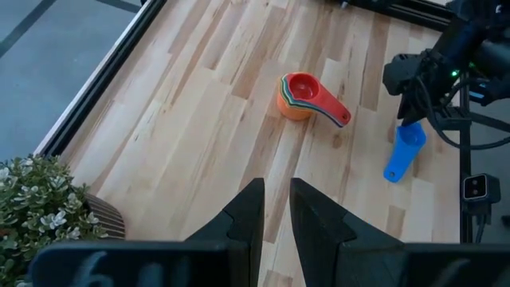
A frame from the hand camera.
How far must I translate sideways so my jaws align with the small potted plant? No need to be exact. Don't use digits. left twenty-one centimetres
tcp to the small potted plant along the approach axis, how far
No need to be exact. Don't use digits. eleven centimetres
